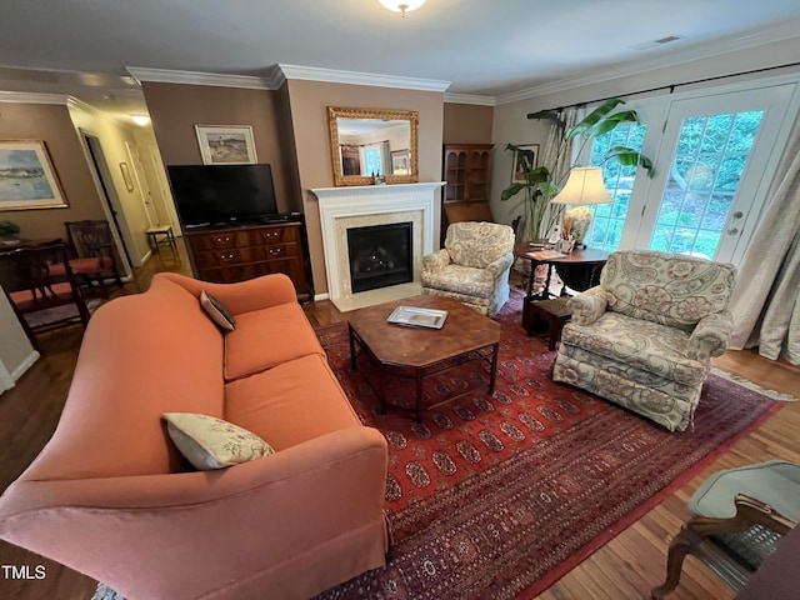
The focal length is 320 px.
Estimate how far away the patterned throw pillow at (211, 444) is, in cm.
94.2
